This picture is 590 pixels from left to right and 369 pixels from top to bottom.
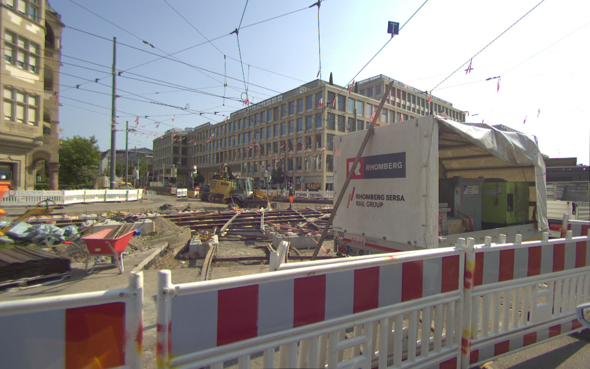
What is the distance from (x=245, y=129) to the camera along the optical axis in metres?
76.0

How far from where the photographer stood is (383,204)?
15.1 ft

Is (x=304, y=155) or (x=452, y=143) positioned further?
(x=304, y=155)

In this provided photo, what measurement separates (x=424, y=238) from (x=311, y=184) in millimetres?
53326

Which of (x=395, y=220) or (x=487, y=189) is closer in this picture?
(x=395, y=220)

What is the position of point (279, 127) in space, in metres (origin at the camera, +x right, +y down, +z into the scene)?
(-3.81, -12.33, 65.35)

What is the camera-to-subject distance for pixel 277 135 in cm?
6531

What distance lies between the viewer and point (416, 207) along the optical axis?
406cm

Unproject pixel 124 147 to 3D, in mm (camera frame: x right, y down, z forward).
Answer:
(-21242, -4674, 37203)

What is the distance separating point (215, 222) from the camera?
13.8 m

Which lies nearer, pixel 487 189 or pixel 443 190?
pixel 443 190

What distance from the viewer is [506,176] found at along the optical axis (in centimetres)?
640

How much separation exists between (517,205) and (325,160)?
49.7m

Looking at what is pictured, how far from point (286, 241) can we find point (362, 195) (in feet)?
18.4

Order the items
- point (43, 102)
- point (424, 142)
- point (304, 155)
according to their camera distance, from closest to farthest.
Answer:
point (424, 142) → point (43, 102) → point (304, 155)

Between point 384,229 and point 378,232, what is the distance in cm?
13

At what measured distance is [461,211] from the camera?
5.16 metres

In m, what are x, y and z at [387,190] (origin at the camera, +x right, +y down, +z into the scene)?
(1.34, 0.05, 4.48)

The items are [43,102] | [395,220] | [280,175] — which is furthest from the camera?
[280,175]

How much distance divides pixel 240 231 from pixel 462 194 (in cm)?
805

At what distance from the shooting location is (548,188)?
8188mm

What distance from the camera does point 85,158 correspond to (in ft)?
167

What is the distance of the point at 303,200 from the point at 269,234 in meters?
30.0
